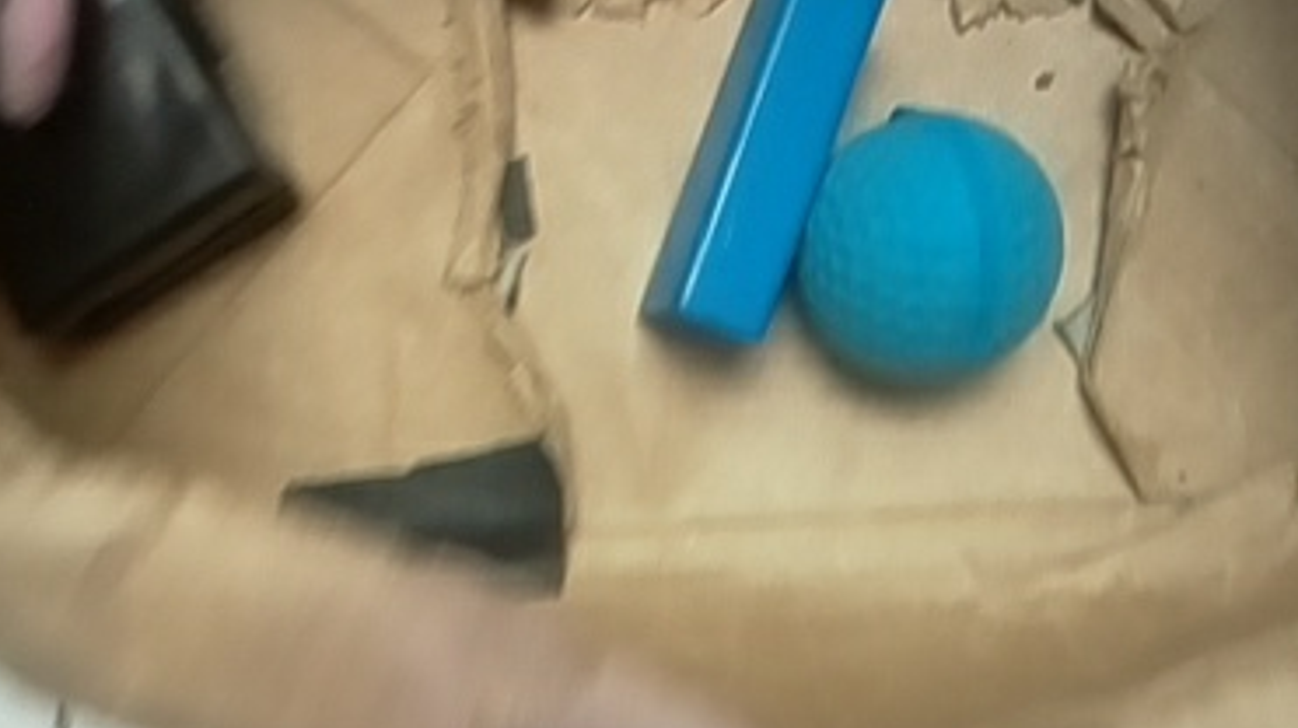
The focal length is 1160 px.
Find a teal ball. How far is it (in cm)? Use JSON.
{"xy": [935, 246], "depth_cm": 16.4}
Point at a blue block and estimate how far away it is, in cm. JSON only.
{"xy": [764, 134], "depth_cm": 16.8}
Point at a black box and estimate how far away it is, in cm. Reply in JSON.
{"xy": [103, 131], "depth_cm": 16.9}
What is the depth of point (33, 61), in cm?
15.6
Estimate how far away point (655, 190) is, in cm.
19.3
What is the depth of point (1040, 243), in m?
0.167
